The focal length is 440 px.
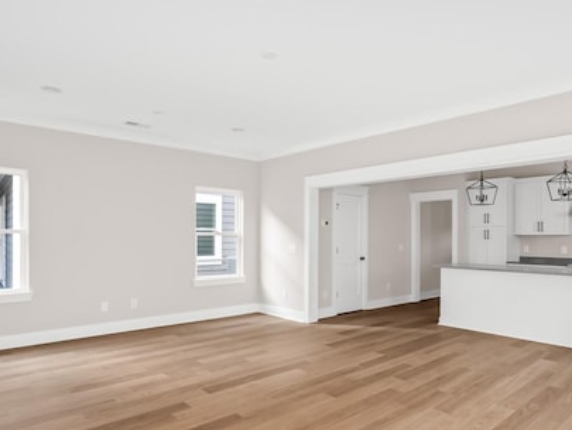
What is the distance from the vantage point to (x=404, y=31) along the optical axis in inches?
119

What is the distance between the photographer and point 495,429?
281 cm

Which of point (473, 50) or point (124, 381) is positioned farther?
point (124, 381)

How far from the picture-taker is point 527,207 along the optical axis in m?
7.28

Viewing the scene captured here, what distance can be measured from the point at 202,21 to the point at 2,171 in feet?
11.5

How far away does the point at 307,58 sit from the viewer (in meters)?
3.52

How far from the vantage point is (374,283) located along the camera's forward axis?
787 cm

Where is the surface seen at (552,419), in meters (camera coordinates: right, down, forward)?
(1.92, 1.47, 2.95)

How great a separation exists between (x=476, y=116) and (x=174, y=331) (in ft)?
15.0

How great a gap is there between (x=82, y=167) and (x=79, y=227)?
75 centimetres

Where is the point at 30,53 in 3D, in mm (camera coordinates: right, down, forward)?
(-1927, -1213, 3558)

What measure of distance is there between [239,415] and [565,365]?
3311mm

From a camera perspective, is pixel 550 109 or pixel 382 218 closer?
pixel 550 109

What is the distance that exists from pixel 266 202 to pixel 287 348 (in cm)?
291

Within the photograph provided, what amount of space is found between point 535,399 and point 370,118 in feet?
10.9

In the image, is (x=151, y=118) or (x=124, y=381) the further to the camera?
(x=151, y=118)

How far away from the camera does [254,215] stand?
737cm

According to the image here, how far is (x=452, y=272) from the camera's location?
243 inches

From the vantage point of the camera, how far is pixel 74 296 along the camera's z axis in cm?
558

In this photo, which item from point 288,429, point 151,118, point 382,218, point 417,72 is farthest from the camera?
point 382,218

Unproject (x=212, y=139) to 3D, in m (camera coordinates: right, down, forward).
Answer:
(-1.02, -1.05, 6.38)

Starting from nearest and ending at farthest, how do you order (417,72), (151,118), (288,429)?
(288,429), (417,72), (151,118)

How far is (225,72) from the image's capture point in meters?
3.86
